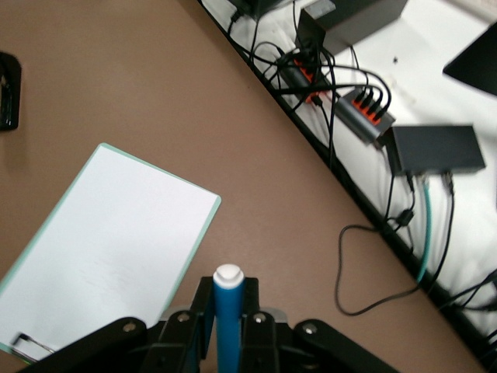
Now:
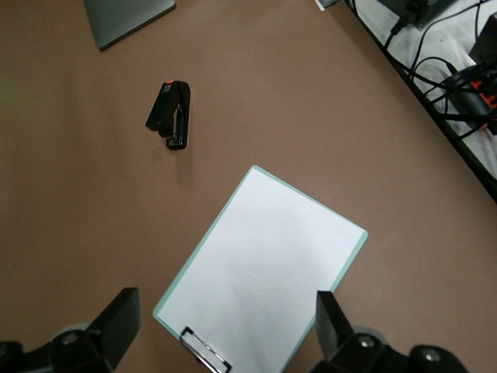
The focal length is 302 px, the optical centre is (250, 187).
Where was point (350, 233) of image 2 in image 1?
[205, 200]
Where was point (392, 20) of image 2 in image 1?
[232, 10]
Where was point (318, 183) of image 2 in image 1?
[171, 155]
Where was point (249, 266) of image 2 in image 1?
[100, 248]
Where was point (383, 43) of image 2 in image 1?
[226, 30]
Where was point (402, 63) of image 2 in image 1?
[243, 47]
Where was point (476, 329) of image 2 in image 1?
[316, 267]
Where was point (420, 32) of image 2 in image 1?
[256, 22]
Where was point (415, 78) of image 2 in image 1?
[254, 59]
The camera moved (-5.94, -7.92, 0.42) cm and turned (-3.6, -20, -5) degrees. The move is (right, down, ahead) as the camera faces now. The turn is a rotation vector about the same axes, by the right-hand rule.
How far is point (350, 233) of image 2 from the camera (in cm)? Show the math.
Same point in image 1: (205, 200)
Lens distortion: small
Without the rotation = (205, 200) rotated by (3.6, 20, 5) degrees = (311, 182)
Disparity in y = 182 - 233 = -51 px
Pixels from centre = 182 - 187 = -5 px
Depth = (focal length · move down - pixels from centre · move ahead) / disparity = (302 · (-7.92) - (-5) · 0.42) / (-51) = (-2391.84 - (-2.1)) / (-51) = -2389.74 / (-51) = 46.9 cm
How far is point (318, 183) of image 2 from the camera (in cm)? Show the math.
Same point in image 1: (171, 155)
Lens distortion: small
Without the rotation = (171, 155) rotated by (3.6, 20, 5) degrees = (282, 135)
Disparity in y = 135 - 183 = -48 px
Pixels from centre = 135 - 187 = -52 px
Depth = (focal length · move down - pixels from centre · move ahead) / disparity = (302 · (-7.92) - (-52) · 0.42) / (-48) = (-2391.84 - (-21.84)) / (-48) = -2370 / (-48) = 49.4 cm
